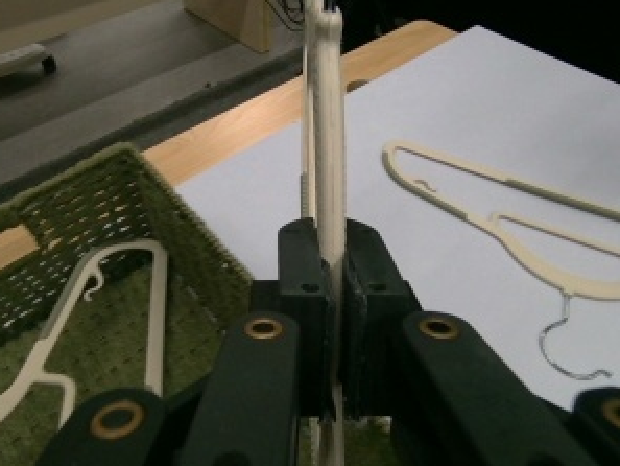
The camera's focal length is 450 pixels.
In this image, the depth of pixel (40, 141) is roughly fifty-five inches.
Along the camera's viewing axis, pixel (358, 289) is three inches out.
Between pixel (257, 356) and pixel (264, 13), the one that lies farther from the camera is pixel (264, 13).
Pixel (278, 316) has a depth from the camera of three inches.
